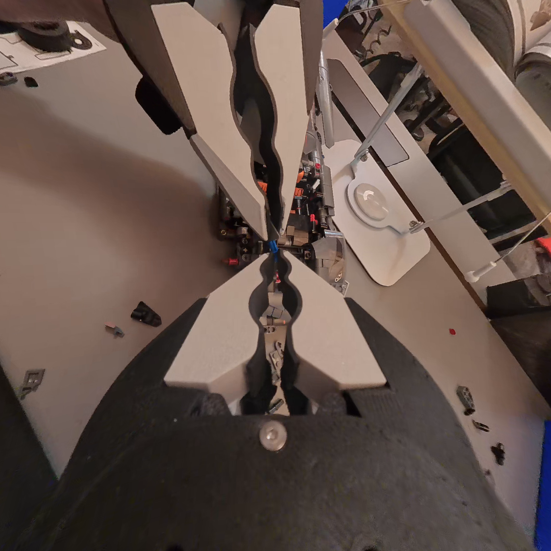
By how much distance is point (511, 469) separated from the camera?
0.285m

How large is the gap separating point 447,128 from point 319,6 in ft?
4.458

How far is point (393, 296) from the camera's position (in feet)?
1.015

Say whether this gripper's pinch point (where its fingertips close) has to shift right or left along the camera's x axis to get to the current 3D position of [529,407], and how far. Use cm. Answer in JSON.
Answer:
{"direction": "right", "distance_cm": 37.3}

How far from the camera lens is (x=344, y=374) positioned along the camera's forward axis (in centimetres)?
6.6

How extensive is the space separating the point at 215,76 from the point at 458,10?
223mm

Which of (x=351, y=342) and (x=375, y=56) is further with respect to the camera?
(x=375, y=56)

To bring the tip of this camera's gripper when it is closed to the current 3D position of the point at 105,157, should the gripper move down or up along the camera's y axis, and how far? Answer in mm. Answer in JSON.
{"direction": "up", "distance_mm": 97}

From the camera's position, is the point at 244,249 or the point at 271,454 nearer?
the point at 271,454

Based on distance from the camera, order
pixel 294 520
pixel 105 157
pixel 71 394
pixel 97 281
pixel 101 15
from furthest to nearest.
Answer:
pixel 105 157, pixel 97 281, pixel 71 394, pixel 101 15, pixel 294 520

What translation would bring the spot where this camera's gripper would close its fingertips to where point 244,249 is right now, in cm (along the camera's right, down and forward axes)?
(-3.0, -1.0, 6.5)

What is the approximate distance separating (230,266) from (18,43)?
0.290 meters

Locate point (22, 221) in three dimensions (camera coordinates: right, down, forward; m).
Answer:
(-0.193, -0.041, 0.176)

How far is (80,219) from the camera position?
0.632ft

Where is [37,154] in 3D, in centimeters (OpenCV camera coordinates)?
(-20.1, -10.2, 19.6)

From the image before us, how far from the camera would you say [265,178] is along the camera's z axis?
23.7cm

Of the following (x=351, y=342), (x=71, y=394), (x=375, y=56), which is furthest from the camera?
(x=375, y=56)

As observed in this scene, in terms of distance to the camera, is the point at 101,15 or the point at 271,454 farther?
the point at 101,15

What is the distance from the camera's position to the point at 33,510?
123mm

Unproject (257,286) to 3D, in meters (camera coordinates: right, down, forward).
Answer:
(-0.008, 0.005, 0.100)

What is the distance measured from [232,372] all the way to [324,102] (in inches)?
11.06

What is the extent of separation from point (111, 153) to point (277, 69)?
0.197m

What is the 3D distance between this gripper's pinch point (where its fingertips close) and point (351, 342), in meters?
0.089

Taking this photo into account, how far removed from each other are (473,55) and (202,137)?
0.221 meters

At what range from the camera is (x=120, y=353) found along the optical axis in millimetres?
173

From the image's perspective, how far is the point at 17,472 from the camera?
0.412 ft

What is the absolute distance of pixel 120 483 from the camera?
4.3 cm
